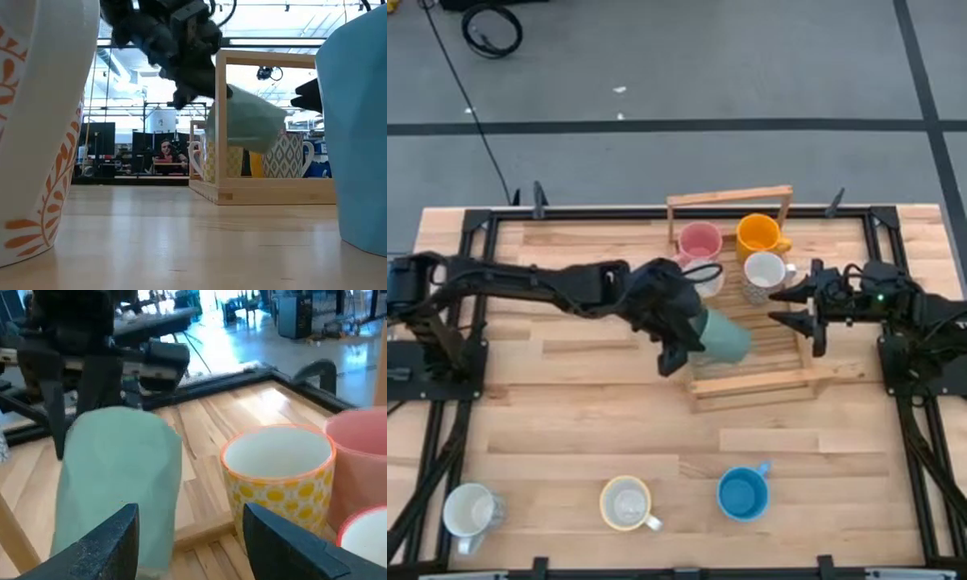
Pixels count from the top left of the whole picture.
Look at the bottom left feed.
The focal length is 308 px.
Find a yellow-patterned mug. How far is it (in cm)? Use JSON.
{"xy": [277, 483], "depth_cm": 20.7}
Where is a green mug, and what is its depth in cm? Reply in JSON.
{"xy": [118, 488], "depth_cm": 18.1}
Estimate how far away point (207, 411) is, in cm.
62.2
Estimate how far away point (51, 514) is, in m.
0.424
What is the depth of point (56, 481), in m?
0.502
